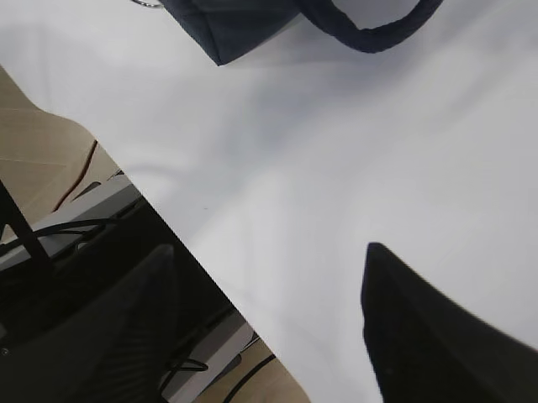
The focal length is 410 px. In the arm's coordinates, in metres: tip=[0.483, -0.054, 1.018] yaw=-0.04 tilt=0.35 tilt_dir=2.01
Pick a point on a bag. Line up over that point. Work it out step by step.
Bag: at (252, 24)
Where the gripper would land: (307, 182)
Gap right in the image ≈ -0.034 m
Gap up in the image ≈ 0.114 m
Image right, in the arm's axes = (cos(yaw), sin(yaw)) = (cos(-0.04), sin(-0.04)) = (0.999, -0.040)
Image up, in the arm's axes = (-sin(yaw), cos(yaw)) = (0.040, 0.999)
Move = gap right × image right + gap up × image up = -0.034 × (0.999, -0.040) + 0.114 × (0.040, 0.999) = (-0.029, 0.115) m
Target = tip + move = (0.483, -0.054) + (-0.029, 0.115) = (0.454, 0.061) m
Distance to move = √((-0.029)² + 0.115²) = 0.119 m
Lined up before the move (within 0.02 m)? 0.119 ≥ 0.02, so no
